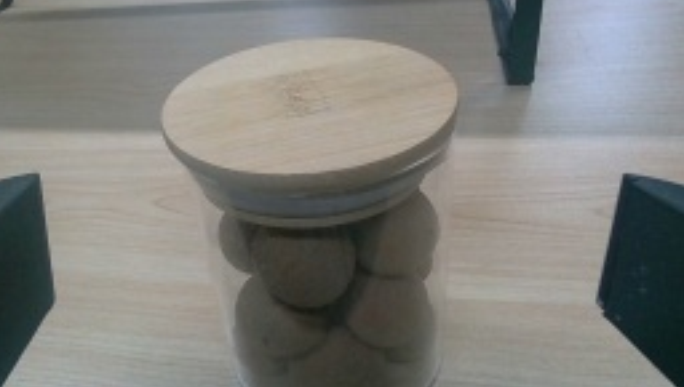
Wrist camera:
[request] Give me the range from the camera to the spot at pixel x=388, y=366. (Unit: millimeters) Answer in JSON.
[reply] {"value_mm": 168}
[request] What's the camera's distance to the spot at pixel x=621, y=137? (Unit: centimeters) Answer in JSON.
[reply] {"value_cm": 29.4}
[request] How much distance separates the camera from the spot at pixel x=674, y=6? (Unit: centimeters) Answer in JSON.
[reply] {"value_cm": 42.5}
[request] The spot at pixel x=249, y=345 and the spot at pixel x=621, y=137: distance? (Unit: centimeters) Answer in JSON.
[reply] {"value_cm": 21.6}
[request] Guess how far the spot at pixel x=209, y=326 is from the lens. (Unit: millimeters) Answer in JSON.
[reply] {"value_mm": 205}
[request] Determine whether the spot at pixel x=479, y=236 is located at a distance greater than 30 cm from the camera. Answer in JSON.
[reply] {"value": false}
